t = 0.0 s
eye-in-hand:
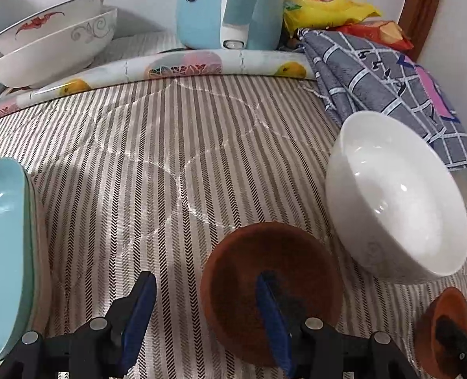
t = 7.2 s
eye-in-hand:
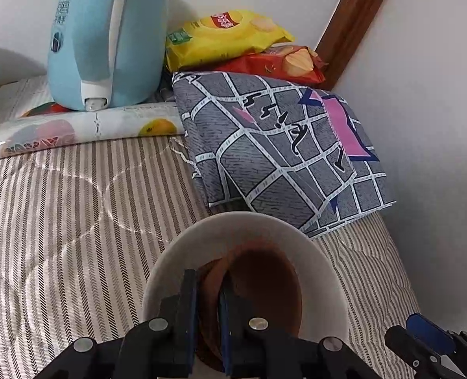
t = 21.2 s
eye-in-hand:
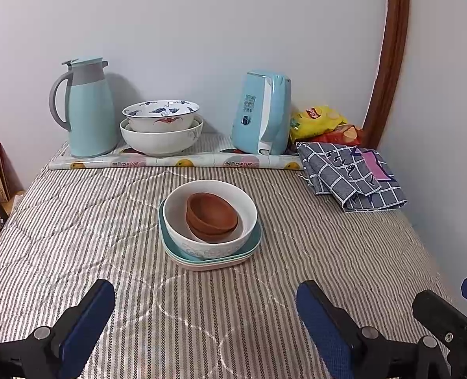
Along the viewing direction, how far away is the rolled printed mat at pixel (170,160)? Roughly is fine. 508mm
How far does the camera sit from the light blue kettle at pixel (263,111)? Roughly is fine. 532mm
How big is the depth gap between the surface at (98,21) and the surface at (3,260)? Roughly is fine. 195mm
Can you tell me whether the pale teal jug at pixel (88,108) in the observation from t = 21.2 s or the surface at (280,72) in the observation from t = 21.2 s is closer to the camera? the pale teal jug at pixel (88,108) in the observation from t = 21.2 s
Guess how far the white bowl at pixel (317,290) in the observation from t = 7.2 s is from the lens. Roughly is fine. 144mm
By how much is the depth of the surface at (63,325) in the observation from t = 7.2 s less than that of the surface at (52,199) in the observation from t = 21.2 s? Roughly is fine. 279mm
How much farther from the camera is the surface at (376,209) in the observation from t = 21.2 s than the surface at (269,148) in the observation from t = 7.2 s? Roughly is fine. 307mm
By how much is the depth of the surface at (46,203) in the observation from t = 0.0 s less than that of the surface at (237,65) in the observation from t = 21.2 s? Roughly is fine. 459mm
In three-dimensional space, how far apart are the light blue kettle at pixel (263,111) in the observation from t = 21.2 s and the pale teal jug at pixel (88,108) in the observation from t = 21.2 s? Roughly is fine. 396mm
